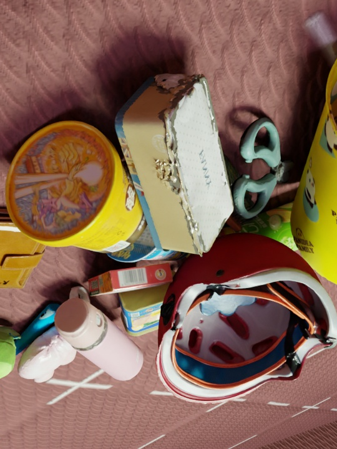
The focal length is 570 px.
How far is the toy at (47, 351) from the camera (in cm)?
90.5
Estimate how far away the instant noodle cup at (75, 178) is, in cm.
57.2
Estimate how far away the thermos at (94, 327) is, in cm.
86.0
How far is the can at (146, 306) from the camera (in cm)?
88.7
